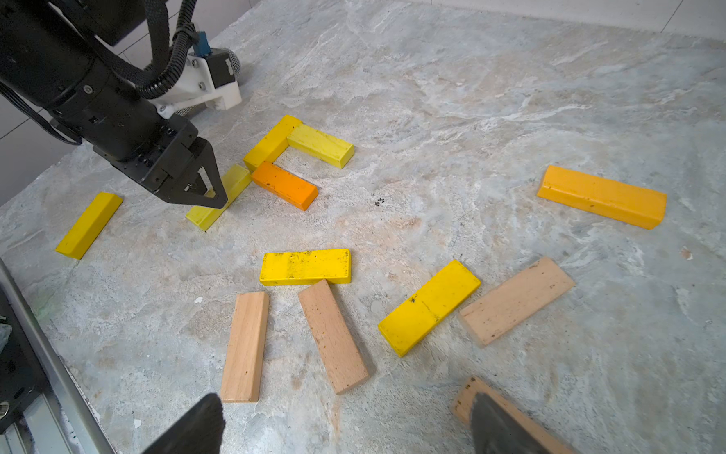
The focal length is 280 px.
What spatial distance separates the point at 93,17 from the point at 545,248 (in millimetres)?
391

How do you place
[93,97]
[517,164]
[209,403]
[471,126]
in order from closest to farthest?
1. [209,403]
2. [93,97]
3. [517,164]
4. [471,126]

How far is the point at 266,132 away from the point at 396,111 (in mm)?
191

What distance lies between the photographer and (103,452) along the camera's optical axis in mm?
209

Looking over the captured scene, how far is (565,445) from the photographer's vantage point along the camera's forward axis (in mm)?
191

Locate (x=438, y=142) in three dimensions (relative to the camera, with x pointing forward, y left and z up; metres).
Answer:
(0.357, -0.090, 0.096)

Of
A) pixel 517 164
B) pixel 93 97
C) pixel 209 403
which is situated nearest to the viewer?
pixel 209 403

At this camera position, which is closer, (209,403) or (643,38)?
(209,403)

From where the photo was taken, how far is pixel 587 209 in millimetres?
279

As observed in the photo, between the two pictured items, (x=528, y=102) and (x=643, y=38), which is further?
(x=643, y=38)

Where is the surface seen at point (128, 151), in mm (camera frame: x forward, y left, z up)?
(230, 206, 62)

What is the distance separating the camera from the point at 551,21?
451 millimetres

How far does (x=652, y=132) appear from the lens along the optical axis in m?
0.326

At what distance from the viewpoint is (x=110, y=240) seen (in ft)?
1.102

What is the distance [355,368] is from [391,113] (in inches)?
12.27

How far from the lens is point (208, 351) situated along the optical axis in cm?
24.7

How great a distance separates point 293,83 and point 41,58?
13.06 inches

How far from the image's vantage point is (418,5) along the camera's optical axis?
20.94 inches

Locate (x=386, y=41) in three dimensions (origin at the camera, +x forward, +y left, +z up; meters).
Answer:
(0.491, -0.037, 0.288)

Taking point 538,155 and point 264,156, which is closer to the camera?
point 538,155

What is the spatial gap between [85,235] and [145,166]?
0.661ft

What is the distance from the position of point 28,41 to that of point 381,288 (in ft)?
0.973

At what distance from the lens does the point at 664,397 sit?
202 millimetres
